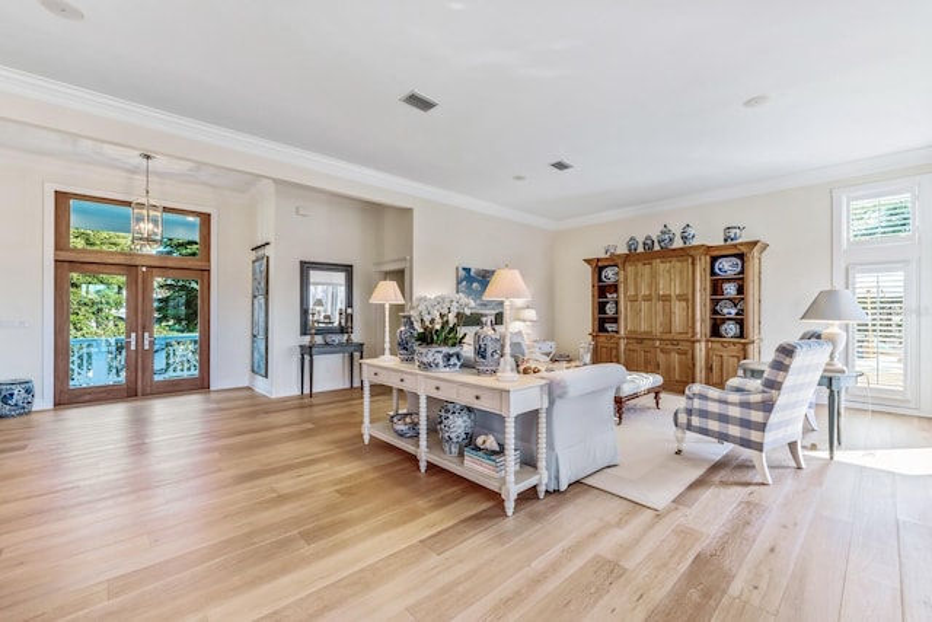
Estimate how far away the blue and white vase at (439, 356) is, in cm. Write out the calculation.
Endpoints: (414, 358), (463, 358)
Actual span ≈ 37.3 cm
Span in pixels = 463 - 414 = 49 px
Focal length ≈ 410 px
Depth = focal length · actual span / span in pixels = 410 · 37.3 / 49 = 312.1 cm
